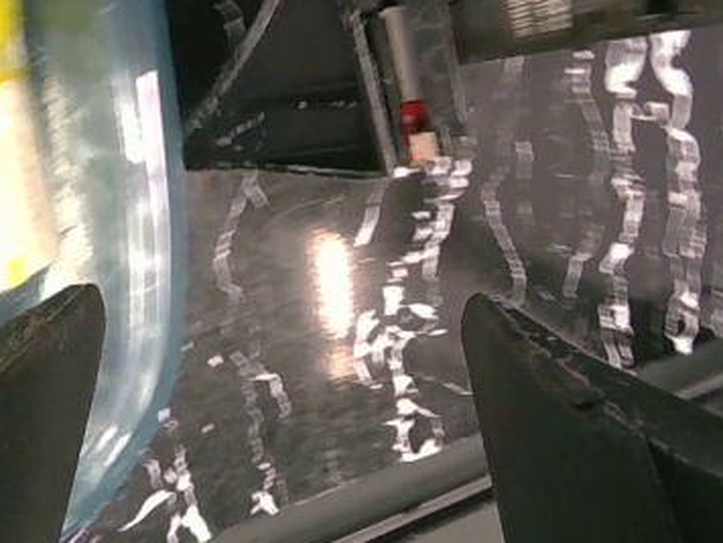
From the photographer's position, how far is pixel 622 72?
0.443m

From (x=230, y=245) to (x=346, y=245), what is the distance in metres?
0.058

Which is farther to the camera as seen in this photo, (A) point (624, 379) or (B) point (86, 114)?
(B) point (86, 114)

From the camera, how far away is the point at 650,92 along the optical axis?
18.07 inches

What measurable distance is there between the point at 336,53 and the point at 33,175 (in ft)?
0.338

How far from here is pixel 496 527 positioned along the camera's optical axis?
0.458 meters

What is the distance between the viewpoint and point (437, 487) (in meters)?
0.431

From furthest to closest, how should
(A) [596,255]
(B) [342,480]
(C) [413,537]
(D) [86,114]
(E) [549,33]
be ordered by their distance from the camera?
(A) [596,255] → (C) [413,537] → (B) [342,480] → (D) [86,114] → (E) [549,33]

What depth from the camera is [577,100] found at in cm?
42.7

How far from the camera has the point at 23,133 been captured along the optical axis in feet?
0.780

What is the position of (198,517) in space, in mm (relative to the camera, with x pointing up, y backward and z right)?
(-107, -351, -72)

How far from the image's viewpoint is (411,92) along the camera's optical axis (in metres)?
0.232

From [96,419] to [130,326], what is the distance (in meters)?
0.040

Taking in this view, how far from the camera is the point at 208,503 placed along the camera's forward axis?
13.86 inches

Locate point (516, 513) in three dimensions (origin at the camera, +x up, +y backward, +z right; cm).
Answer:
(-3.5, -12.1, 2.2)

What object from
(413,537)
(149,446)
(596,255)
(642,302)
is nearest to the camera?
(149,446)

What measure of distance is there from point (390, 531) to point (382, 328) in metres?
0.110

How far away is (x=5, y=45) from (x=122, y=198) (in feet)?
0.275

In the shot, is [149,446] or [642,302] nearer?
[149,446]

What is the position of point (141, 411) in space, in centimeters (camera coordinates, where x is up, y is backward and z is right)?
(-5.7, -32.4, -9.1)

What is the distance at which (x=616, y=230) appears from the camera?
467 mm

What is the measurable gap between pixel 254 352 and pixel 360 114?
141 millimetres

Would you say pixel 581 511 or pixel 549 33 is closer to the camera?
pixel 581 511
